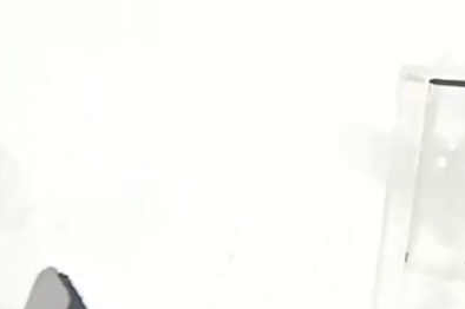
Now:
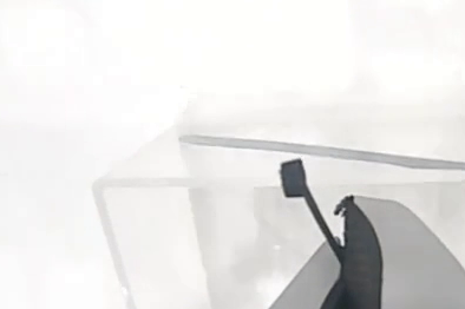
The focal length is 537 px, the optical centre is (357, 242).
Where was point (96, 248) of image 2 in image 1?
[349, 134]
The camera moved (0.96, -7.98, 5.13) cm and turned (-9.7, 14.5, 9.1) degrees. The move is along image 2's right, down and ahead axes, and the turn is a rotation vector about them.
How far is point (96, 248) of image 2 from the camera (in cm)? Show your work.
Match in image 1: (349, 134)
Lens distortion: too large to triangulate
Estimated depth: about 15.9 cm
